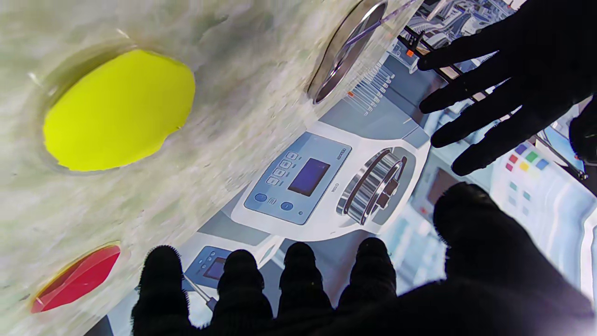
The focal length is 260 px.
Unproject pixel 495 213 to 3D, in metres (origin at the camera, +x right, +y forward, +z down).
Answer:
(0.053, 0.067, 0.012)

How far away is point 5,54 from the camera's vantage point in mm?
84

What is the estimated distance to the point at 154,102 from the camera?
148 millimetres

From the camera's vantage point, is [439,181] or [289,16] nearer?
[289,16]

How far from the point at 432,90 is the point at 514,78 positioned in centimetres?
104.7

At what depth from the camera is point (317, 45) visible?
0.318 meters

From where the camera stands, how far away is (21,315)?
0.213m

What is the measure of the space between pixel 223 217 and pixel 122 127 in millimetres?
494

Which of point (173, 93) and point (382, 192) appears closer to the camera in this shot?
point (173, 93)

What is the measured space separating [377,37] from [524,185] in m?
0.916

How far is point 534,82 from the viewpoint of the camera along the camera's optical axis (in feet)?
0.637

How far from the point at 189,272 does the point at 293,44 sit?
19.93 inches

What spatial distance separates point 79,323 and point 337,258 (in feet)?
1.617

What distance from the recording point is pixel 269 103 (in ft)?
1.088

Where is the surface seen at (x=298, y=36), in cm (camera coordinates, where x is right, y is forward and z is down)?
(0.2, 25.7, -13.4)

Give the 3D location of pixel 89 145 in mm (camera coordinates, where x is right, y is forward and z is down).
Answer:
(-109, 133, -12)

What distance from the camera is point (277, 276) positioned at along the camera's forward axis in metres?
0.578

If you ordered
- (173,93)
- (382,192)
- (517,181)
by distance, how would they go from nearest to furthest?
1. (173,93)
2. (382,192)
3. (517,181)

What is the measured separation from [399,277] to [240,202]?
0.448m

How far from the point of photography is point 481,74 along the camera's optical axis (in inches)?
8.82

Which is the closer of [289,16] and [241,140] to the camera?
[289,16]

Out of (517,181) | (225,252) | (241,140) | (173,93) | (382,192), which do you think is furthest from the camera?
(517,181)

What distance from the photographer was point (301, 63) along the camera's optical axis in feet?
1.045
